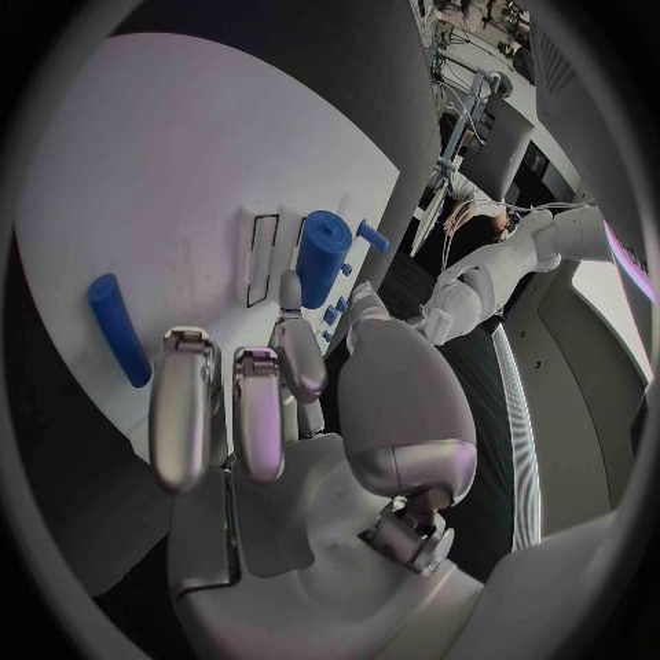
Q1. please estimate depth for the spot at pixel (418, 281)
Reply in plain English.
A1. Along the camera's viewing axis, the spot at pixel (418, 281) is 76.3 inches out.

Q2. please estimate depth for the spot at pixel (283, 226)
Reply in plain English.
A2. Along the camera's viewing axis, the spot at pixel (283, 226) is 4.5 inches out.

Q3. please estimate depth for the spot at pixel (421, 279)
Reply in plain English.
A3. Along the camera's viewing axis, the spot at pixel (421, 279) is 78.1 inches out.

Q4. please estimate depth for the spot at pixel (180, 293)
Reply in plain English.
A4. Along the camera's viewing axis, the spot at pixel (180, 293) is 3.4 inches out.

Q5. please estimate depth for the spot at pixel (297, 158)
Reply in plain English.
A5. Along the camera's viewing axis, the spot at pixel (297, 158) is 4.1 inches out.

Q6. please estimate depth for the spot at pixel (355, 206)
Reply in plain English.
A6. Along the camera's viewing axis, the spot at pixel (355, 206) is 7.9 inches out.

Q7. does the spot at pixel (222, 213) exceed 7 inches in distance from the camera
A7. No.

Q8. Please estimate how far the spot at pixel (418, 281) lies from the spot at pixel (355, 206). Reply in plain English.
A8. The 3D distance between the spot at pixel (418, 281) and the spot at pixel (355, 206) comes to 80.7 inches.

